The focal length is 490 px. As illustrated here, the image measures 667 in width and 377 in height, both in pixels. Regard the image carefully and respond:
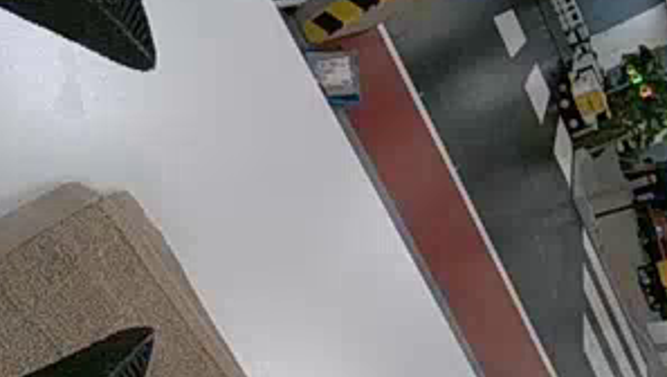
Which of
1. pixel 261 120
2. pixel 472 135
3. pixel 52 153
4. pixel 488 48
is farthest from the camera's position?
pixel 488 48

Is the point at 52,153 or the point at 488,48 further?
the point at 488,48

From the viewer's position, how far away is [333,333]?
371mm

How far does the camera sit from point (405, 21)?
3.392m

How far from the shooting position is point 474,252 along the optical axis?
296.4 cm

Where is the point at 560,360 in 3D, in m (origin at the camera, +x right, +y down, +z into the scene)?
(1.691, 1.282, 3.524)

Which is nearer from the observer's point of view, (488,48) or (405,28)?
(405,28)

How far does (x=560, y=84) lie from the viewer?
28.801ft

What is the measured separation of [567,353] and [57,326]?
13.759 ft

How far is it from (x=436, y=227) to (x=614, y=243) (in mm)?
5924

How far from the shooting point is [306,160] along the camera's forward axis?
41.5cm

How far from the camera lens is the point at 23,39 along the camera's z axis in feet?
0.878

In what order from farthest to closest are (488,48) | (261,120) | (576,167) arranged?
(576,167)
(488,48)
(261,120)

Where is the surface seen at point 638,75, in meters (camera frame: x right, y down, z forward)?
(5.443, -2.023, 8.452)

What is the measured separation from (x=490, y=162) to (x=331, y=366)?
12.200 ft

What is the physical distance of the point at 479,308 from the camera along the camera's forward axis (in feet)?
9.059

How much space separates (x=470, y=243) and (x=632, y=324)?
4713 millimetres

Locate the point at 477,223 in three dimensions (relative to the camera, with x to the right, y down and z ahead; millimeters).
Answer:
(938, 228, 3135)

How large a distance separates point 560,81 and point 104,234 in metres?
9.845

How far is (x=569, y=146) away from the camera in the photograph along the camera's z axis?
24.081 feet

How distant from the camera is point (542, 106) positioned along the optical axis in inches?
263.67

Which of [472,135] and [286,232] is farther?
[472,135]

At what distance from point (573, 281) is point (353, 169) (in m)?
4.841
